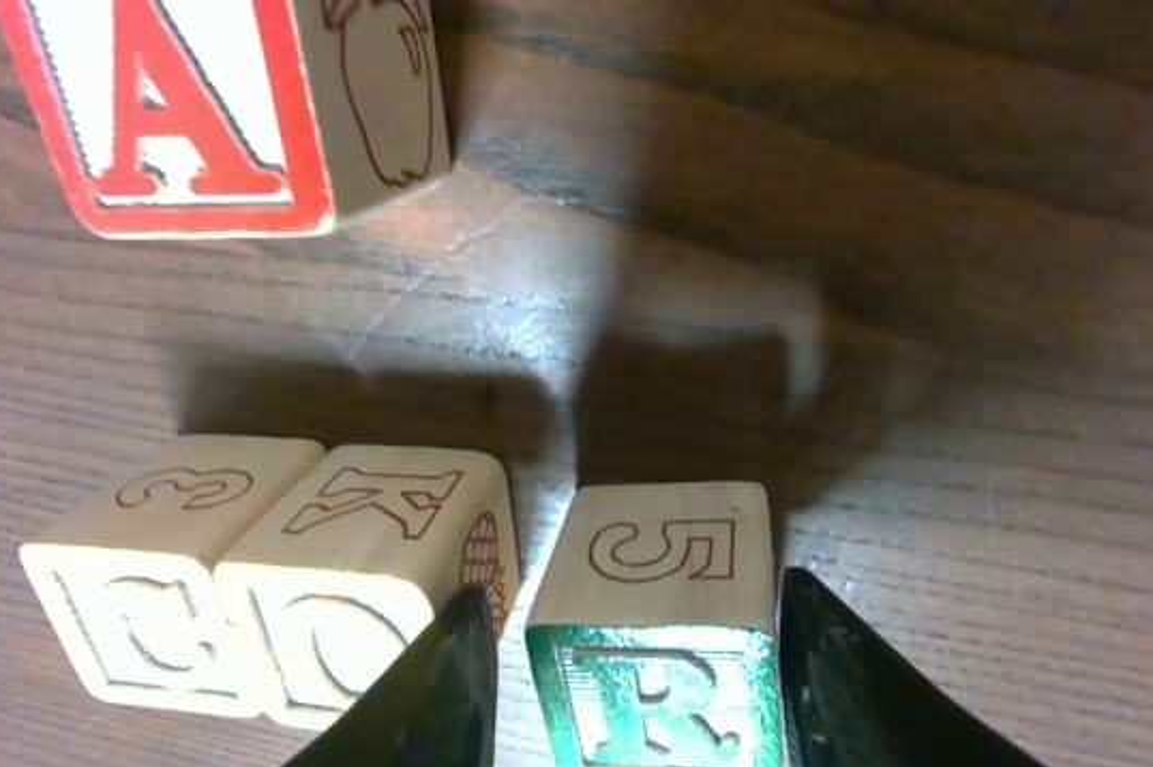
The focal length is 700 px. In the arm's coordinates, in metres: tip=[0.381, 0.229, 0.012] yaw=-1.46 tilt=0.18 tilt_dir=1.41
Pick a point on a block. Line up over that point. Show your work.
Block: pixel (654, 603)
Spot straight below the gripper: (615, 637)
Gap right in the image ≈ 0.006 m
Gap up in the image ≈ 0.011 m
Image right, in the arm's axes = (cos(yaw), sin(yaw)) = (cos(-1.46), sin(-1.46)) = (0.111, -0.994)
Image up, in the arm's axes = (-sin(yaw), cos(yaw)) = (0.994, 0.111)
Move = gap right · image right + gap up · image up = 0.006 · (0.111, -0.994) + 0.011 · (0.994, 0.111) = (0.012, -0.005) m
Target = tip + move = (0.381, 0.229) + (0.012, -0.005) = (0.393, 0.224) m
Distance to move = √(0.012² + (-0.005)²) = 0.013 m
Lined up before the move (within 0.02 m)? 0.013 < 0.02, so yes
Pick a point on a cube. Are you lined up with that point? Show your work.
Cube: pixel (241, 114)
Spot straight below the gripper: (615, 637)
Gap right in the image ≈ -0.032 m
Gap up in the image ≈ 0.067 m
Image right, in the arm's axes = (cos(yaw), sin(yaw)) = (cos(-1.46), sin(-1.46)) = (0.111, -0.994)
Image up, in the arm's axes = (-sin(yaw), cos(yaw)) = (0.994, 0.111)
Move = gap right · image right + gap up · image up = -0.032 · (0.111, -0.994) + 0.067 · (0.994, 0.111) = (0.063, 0.039) m
Target = tip + move = (0.381, 0.229) + (0.063, 0.039) = (0.444, 0.268) m
Distance to move = √(0.063² + 0.039²) = 0.074 m
Lined up (within 0.02 m)? 0.074 ≥ 0.02, so no
